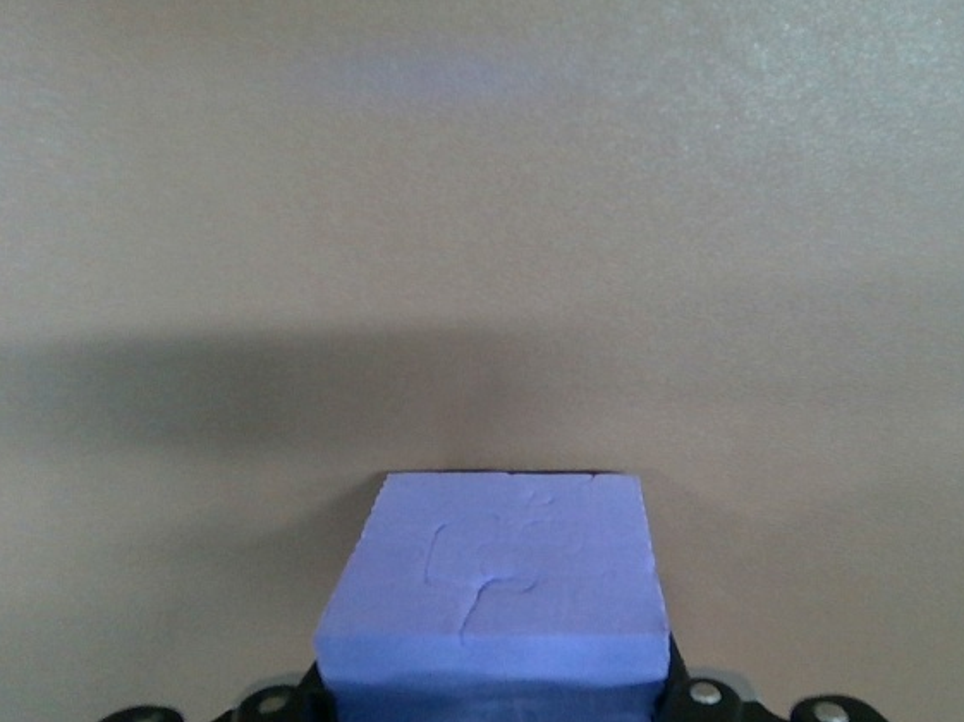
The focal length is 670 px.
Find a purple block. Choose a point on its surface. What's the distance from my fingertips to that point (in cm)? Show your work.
Where the fingertips would meet: at (508, 626), depth ≈ 16.4 cm
Purple block: at (492, 638), depth ≈ 11.0 cm
Ahead = object depth - fingertip depth = 11.0 - 16.4 = -5.4 cm
Right of the fingertips ≈ 0.1 cm
Down from the fingertips ≈ -1.8 cm
Total distance = sqrt(ahead^2 + right^2 + down^2) = sqrt((-5.4)^2 + 0.1^2 + (-1.8)^2) = 5.7 cm
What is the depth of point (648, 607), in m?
0.116
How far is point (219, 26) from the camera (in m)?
0.150
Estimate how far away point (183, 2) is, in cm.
14.9
